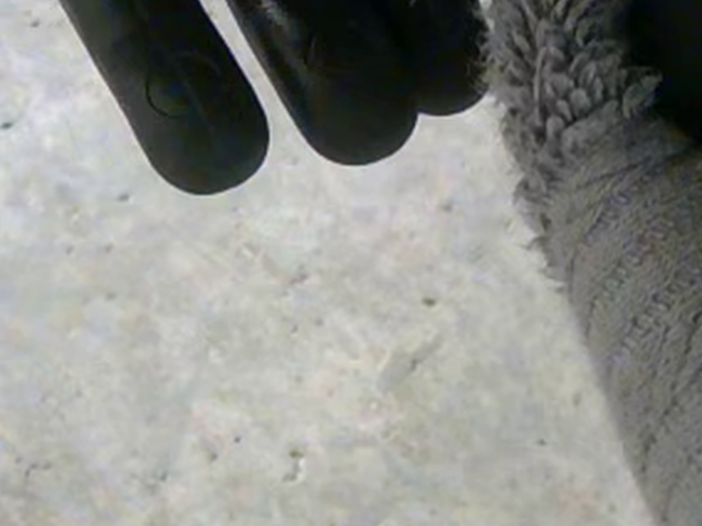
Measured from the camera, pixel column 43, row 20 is 0.93 metres away.
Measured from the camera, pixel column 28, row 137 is 0.86 metres away.
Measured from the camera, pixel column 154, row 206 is 0.85 metres away.
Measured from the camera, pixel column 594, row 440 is 0.81 metres away.
